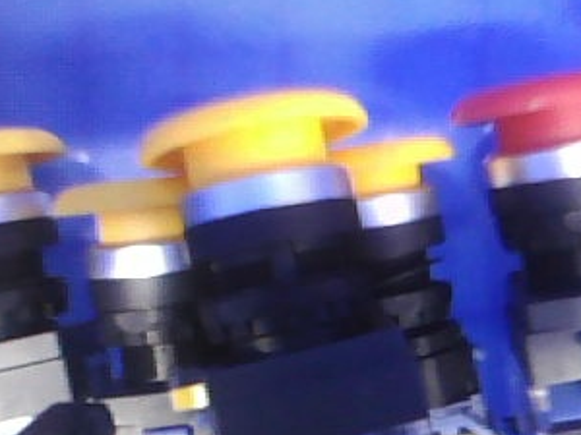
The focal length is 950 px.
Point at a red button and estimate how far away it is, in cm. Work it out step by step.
Location: (552, 111)
Edges: (553, 76), (566, 143)
Size in pixels = sqrt((566 - 553)**2 + (143 - 76)**2) = 68 px
Physical size ~ 1.2 cm
Depth = focal length * physical size / size in pixels = 950 * 1.2 / 68 = 16.8 cm
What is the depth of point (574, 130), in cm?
16.5
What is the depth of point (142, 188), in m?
0.165
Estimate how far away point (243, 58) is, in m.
0.203
